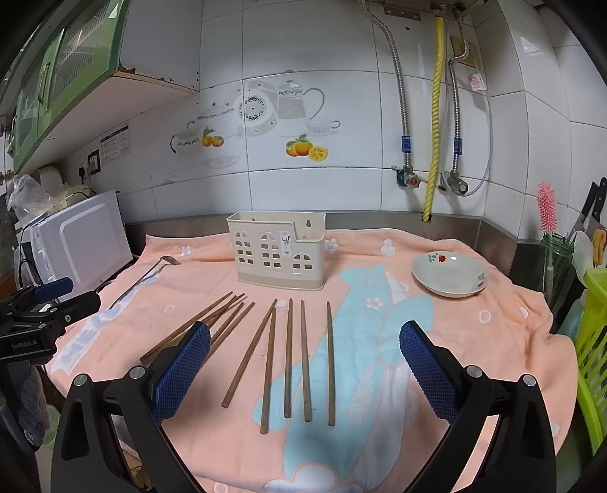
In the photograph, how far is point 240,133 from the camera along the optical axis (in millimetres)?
507

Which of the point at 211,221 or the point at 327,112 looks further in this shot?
the point at 211,221

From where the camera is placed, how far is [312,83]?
43.7 centimetres

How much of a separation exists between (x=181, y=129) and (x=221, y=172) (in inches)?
7.18

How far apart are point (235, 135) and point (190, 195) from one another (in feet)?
0.708

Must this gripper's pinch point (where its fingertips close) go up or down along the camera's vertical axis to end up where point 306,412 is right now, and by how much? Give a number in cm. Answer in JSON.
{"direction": "down", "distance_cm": 14.5}

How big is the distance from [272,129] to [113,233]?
54.9cm

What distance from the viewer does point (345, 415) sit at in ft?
0.733

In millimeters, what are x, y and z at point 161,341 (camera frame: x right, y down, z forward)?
(-245, 144, 331)

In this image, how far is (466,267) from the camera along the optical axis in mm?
451

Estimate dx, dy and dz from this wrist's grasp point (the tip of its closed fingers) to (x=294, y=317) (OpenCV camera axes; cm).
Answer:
(-1.5, 6.7, 26.6)

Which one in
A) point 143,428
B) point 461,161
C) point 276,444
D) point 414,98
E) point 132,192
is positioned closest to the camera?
point 143,428

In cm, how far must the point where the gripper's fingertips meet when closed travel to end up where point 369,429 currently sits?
18.6

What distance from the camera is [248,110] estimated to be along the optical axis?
47.9 cm

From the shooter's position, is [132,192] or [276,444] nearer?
[276,444]

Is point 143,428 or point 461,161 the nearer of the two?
point 143,428

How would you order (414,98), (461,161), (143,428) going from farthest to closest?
(461,161) → (414,98) → (143,428)

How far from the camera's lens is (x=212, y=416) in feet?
0.728

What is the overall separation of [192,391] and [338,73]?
2.226ft

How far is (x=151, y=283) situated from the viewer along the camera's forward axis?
0.483 meters

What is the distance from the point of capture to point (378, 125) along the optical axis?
0.467 metres

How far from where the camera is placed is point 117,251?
55.1 cm

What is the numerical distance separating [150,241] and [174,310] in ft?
1.140

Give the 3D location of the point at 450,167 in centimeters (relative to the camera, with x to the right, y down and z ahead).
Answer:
(36.6, -22.6, 46.4)

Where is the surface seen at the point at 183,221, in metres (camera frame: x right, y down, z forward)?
(-0.343, -0.105, 0.602)

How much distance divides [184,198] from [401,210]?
59.7cm

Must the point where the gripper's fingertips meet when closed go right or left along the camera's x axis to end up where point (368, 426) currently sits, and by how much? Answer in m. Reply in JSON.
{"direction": "right", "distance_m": 0.073}
